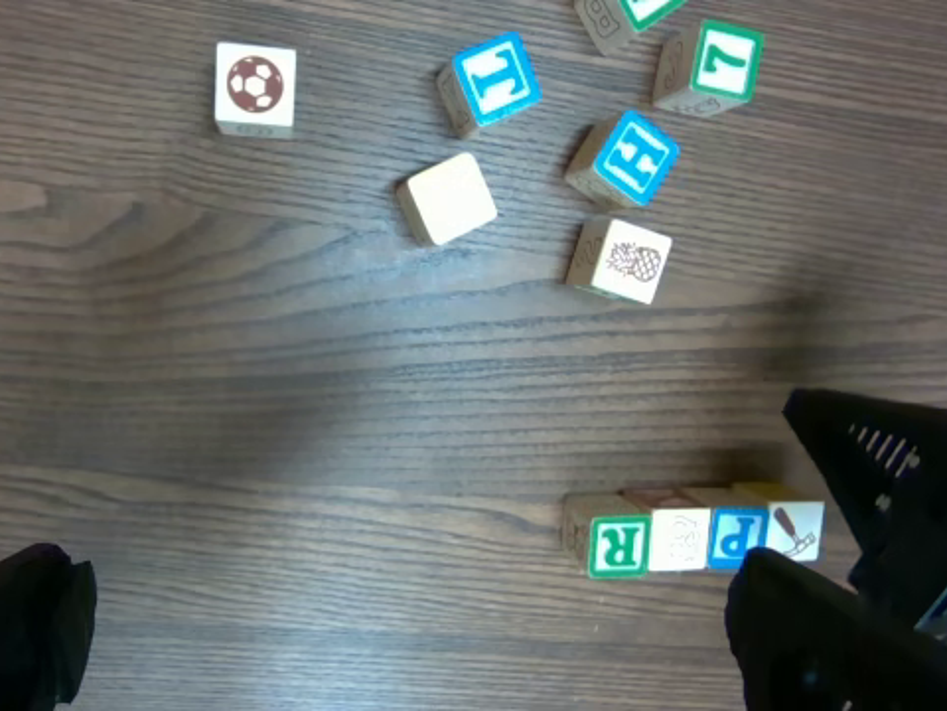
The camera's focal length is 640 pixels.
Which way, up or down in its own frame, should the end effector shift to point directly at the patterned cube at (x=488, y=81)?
Up.
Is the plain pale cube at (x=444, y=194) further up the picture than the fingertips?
Yes.
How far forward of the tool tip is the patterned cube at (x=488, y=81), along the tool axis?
21.3 cm.
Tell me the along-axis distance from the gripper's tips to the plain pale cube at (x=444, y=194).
19.6 cm.
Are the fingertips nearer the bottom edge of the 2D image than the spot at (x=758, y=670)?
No.
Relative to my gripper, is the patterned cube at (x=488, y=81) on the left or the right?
Right.
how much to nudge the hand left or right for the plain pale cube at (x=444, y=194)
Right 2.4 cm.
